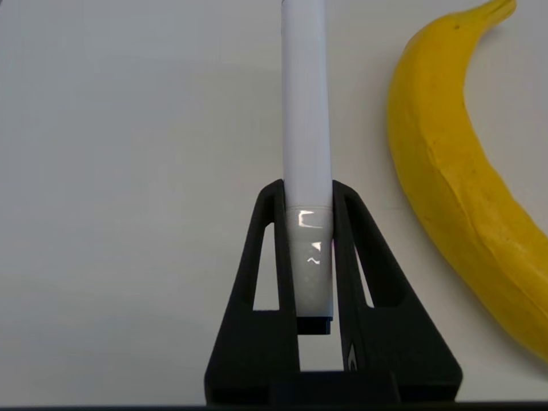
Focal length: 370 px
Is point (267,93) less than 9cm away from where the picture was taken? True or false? false
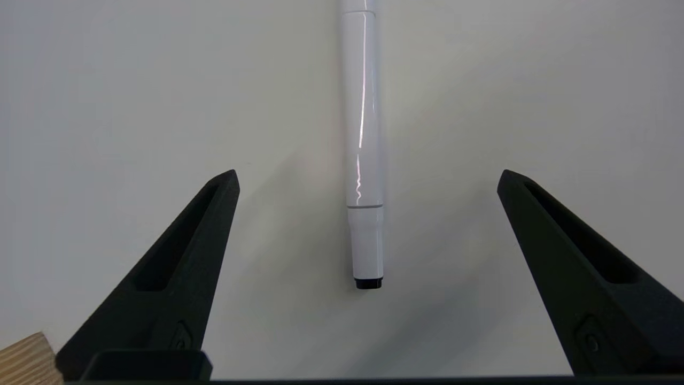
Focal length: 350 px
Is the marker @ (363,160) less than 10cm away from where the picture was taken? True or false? false
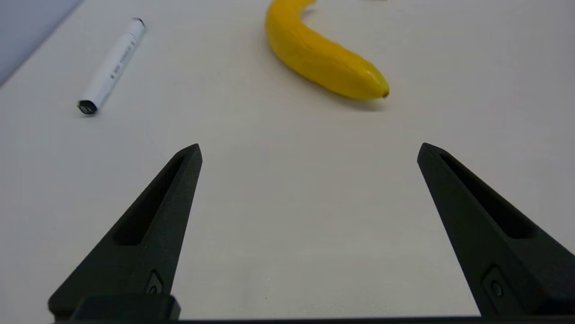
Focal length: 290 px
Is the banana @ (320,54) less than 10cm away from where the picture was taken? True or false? false
